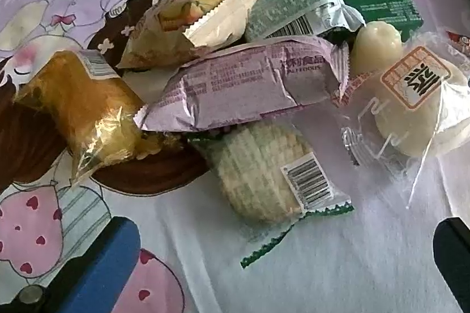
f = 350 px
Tell me the width of the barcode @ (x=306, y=177) in the real world. Roughly is fine.
=> around 2 cm
depth from camera for the pink packet
Roughly is fine.
=> around 16 cm
what is distance of the barcode @ (x=306, y=177) to the camera
Roughly is fine.
=> around 17 cm
